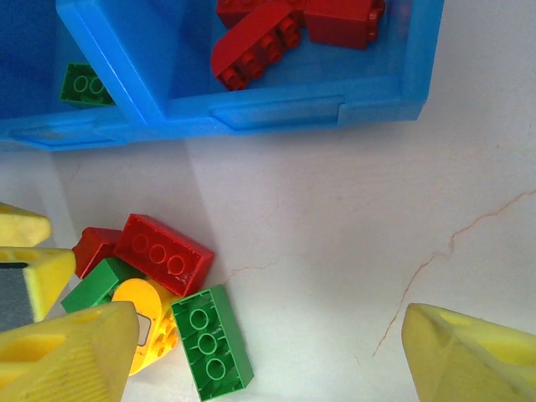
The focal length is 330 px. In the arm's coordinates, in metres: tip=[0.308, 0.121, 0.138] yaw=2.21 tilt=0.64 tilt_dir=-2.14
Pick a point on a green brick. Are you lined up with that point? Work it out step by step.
Green brick: pixel (213, 342)
Where the gripper would land if lowered vertically: (320, 277)
Gap right in the image ≈ -0.068 m
Gap up in the image ≈ -0.043 m
Image right, in the arm's axes = (cos(yaw), sin(yaw)) = (cos(2.21), sin(2.21)) = (-0.597, 0.803)
Image up, in the arm's axes = (-sin(yaw), cos(yaw)) = (-0.803, -0.597)
Move = gap right × image right + gap up × image up = -0.068 × (-0.597, 0.803) + (-0.043) × (-0.803, -0.597) = (0.075, -0.029) m
Goal = tip + move = (0.308, 0.121) + (0.075, -0.029) = (0.383, 0.092) m
Distance to move = √(0.075² + (-0.029)²) = 0.080 m
Lined up (within 0.02 m)? 0.080 ≥ 0.02, so no
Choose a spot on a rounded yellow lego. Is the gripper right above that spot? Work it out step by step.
Rounded yellow lego: pixel (152, 299)
Where the gripper would land if lowered vertically: (320, 277)
Gap right in the image ≈ -0.103 m
Gap up in the image ≈ -0.014 m
Image right, in the arm's axes = (cos(yaw), sin(yaw)) = (cos(2.21), sin(2.21)) = (-0.597, 0.803)
Image up, in the arm's axes = (-sin(yaw), cos(yaw)) = (-0.803, -0.597)
Move = gap right × image right + gap up × image up = -0.103 × (-0.597, 0.803) + (-0.014) × (-0.803, -0.597) = (0.073, -0.074) m
Goal = tip + move = (0.308, 0.121) + (0.073, -0.074) = (0.381, 0.047) m
Distance to move = √(0.073² + (-0.074)²) = 0.104 m
Lined up (within 0.02 m)? 0.104 ≥ 0.02, so no
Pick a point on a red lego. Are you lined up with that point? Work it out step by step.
Red lego: pixel (155, 249)
Where the gripper would land if lowered vertically: (320, 277)
Gap right in the image ≈ -0.108 m
Gap up in the image ≈ 0.018 m
Image right, in the arm's axes = (cos(yaw), sin(yaw)) = (cos(2.21), sin(2.21)) = (-0.597, 0.803)
Image up, in the arm's axes = (-sin(yaw), cos(yaw)) = (-0.803, -0.597)
Move = gap right × image right + gap up × image up = -0.108 × (-0.597, 0.803) + 0.018 × (-0.803, -0.597) = (0.050, -0.097) m
Goal = tip + move = (0.308, 0.121) + (0.050, -0.097) = (0.358, 0.024) m
Distance to move = √(0.050² + (-0.097)²) = 0.109 m
Lined up (within 0.02 m)? 0.109 ≥ 0.02, so no
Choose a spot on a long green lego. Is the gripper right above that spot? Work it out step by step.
Long green lego: pixel (82, 90)
Where the gripper would land if lowered vertically: (320, 277)
Gap right in the image ≈ -0.179 m
Gap up in the image ≈ 0.141 m
Image right, in the arm's axes = (cos(yaw), sin(yaw)) = (cos(2.21), sin(2.21)) = (-0.597, 0.803)
Image up, in the arm's axes = (-sin(yaw), cos(yaw)) = (-0.803, -0.597)
Move = gap right × image right + gap up × image up = -0.179 × (-0.597, 0.803) + 0.141 × (-0.803, -0.597) = (-0.006, -0.228) m
Goal = tip + move = (0.308, 0.121) + (-0.006, -0.228) = (0.302, -0.107) m
Distance to move = √((-0.006)² + (-0.228)²) = 0.228 m
Lined up (within 0.02 m)? 0.228 ≥ 0.02, so no
